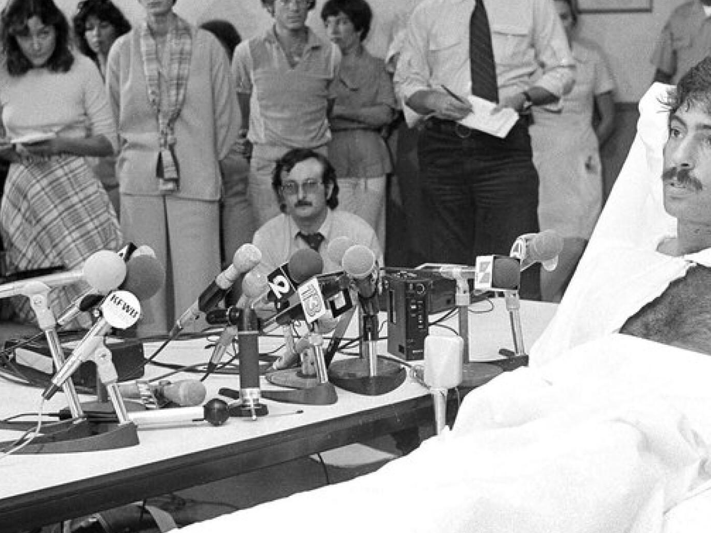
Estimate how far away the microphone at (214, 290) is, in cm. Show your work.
Edges: (168, 336), (257, 248)
Real size across the line of sight ~ 23.1 cm
Apparent size = sqrt((257 - 168)**2 + (336 - 248)**2) = 125 px
Focal length ~ 1340 px
Distance = focal length * real size / apparent size = 1340 * 23.1 / 125 = 247.6 cm
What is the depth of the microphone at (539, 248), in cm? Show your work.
Edges: (510, 250), (562, 250)
Real size across the line of sight ~ 10.7 cm
Apparent size = 562 - 510 = 52 px
Distance = focal length * real size / apparent size = 1340 * 10.7 / 52 = 275.7 cm
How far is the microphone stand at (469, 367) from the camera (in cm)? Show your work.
Edges: (466, 267), (473, 388)
Real size across the line of sight ~ 24.4 cm
Apparent size = sqrt((473 - 466)**2 + (388 - 267)**2) = 121 px
Distance = focal length * real size / apparent size = 1340 * 24.4 / 121 = 270.2 cm
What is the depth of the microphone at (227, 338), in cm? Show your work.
Edges: (257, 265), (213, 372)
Real size across the line of sight ~ 21.0 cm
Apparent size = sqrt((257 - 213)**2 + (372 - 265)**2) = 116 px
Distance = focal length * real size / apparent size = 1340 * 21.0 / 116 = 242.6 cm
